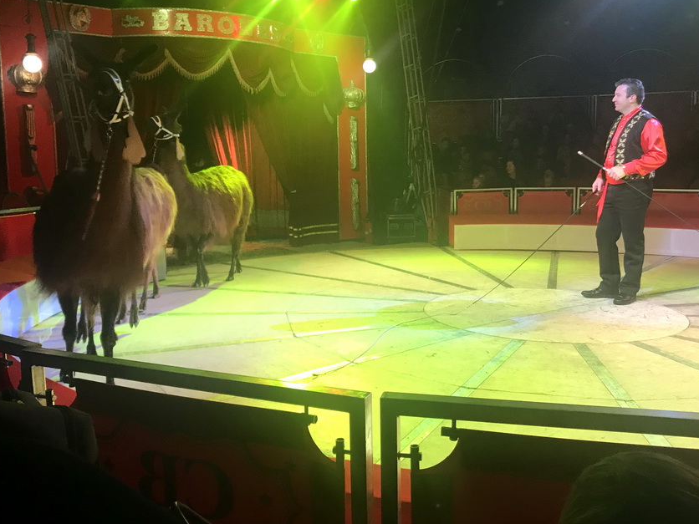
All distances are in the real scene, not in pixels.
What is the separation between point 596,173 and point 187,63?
9.42 m

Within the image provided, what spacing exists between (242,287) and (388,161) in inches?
197

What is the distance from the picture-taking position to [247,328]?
18.4 feet

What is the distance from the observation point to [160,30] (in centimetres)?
941

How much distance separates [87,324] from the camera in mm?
4473

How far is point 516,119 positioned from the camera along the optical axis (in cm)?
1499

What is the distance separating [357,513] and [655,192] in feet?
33.2

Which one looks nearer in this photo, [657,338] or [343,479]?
[343,479]

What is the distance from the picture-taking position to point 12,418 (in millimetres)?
1074

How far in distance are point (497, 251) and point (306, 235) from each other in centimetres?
342

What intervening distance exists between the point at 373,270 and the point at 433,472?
6.97 meters

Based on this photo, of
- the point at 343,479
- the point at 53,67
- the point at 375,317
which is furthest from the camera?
the point at 53,67

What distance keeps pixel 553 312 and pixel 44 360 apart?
4.87 metres

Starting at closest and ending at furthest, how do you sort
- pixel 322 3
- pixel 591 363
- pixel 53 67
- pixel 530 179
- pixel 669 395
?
pixel 669 395 < pixel 591 363 < pixel 53 67 < pixel 322 3 < pixel 530 179

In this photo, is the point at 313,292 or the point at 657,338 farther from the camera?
the point at 313,292

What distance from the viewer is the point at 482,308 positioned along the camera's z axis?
6.10 m

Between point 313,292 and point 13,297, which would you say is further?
point 313,292

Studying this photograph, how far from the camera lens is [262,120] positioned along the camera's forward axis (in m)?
11.1

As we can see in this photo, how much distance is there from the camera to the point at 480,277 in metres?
7.83

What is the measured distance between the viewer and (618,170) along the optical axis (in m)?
5.79

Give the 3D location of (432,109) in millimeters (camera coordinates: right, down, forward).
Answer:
(2057, -3782, 15263)

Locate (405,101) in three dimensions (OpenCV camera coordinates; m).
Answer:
(1.06, -3.01, 11.57)

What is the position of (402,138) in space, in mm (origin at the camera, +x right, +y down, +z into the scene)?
(994, -2316, 11579)
